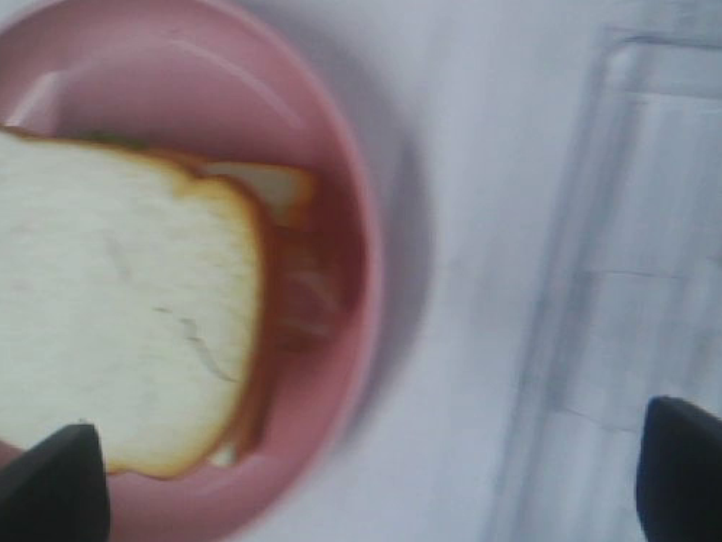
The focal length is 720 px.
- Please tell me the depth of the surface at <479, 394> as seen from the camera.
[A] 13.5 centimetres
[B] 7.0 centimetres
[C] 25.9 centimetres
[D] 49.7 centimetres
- [C] 25.9 centimetres
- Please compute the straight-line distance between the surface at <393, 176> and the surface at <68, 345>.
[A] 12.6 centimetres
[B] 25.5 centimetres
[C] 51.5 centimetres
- [A] 12.6 centimetres
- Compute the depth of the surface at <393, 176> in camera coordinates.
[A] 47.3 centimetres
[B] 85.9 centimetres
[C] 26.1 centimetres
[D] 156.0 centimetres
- [C] 26.1 centimetres
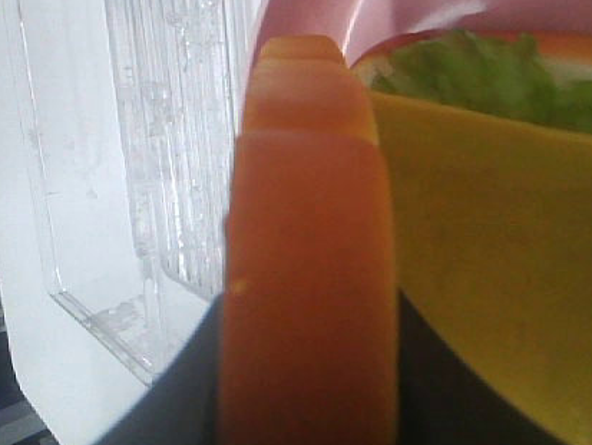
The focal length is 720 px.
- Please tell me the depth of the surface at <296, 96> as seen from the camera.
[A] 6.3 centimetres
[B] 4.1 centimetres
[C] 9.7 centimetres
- [C] 9.7 centimetres
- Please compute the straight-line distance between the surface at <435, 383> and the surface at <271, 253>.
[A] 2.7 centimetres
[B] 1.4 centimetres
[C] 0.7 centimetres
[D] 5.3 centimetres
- [A] 2.7 centimetres
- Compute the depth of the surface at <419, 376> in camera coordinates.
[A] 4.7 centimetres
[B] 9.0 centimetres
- [B] 9.0 centimetres
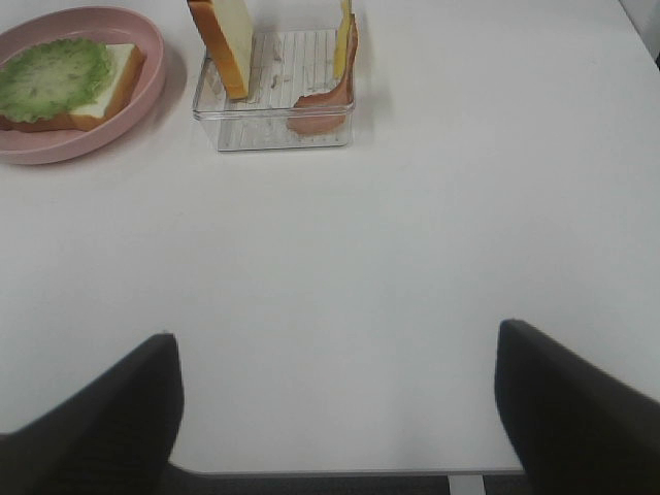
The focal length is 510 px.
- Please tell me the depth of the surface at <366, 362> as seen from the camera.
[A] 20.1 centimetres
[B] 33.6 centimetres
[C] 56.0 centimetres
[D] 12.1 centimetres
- [B] 33.6 centimetres
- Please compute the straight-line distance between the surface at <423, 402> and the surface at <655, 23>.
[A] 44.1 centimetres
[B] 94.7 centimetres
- [A] 44.1 centimetres
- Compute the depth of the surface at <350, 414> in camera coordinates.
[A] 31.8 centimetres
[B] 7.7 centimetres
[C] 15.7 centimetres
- [A] 31.8 centimetres
